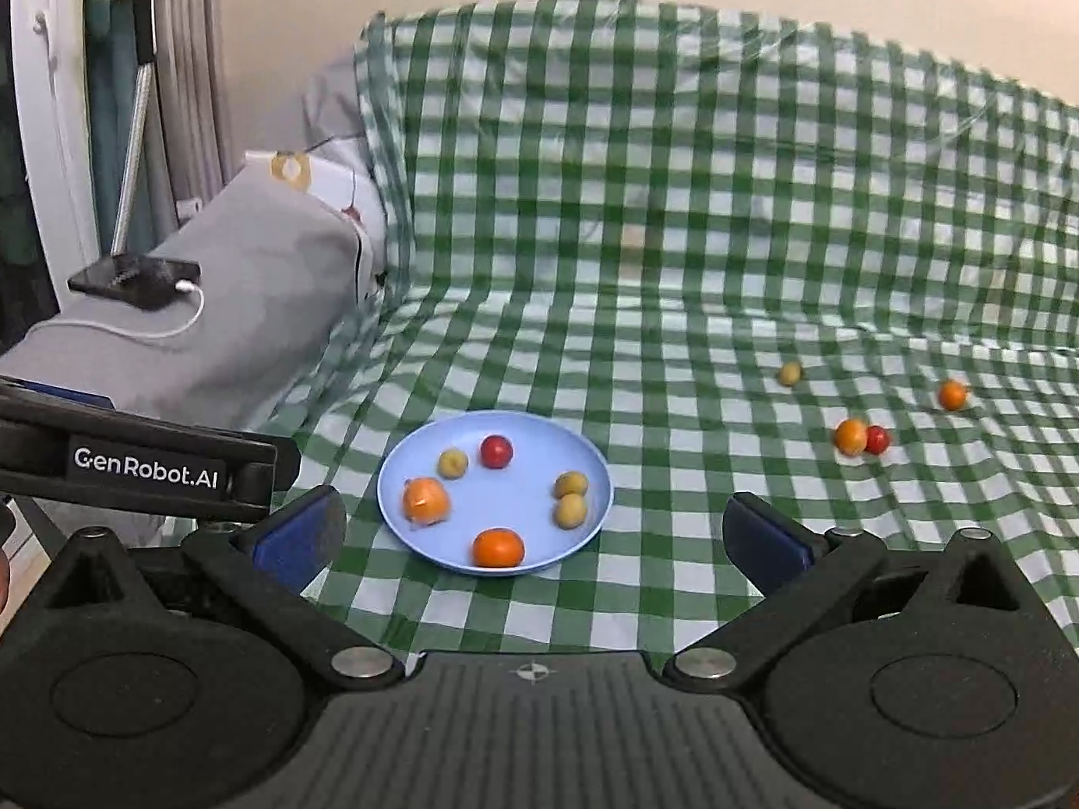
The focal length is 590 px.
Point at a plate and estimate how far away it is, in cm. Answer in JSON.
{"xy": [511, 497], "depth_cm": 49.1}
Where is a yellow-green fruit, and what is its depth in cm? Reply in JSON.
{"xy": [572, 508], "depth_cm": 45.7}
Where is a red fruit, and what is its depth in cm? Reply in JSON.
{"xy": [494, 451], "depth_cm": 51.5}
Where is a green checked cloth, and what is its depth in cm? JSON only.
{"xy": [641, 205], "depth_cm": 78.7}
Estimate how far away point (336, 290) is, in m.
0.696
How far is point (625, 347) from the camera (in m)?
0.712
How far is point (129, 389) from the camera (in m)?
0.383
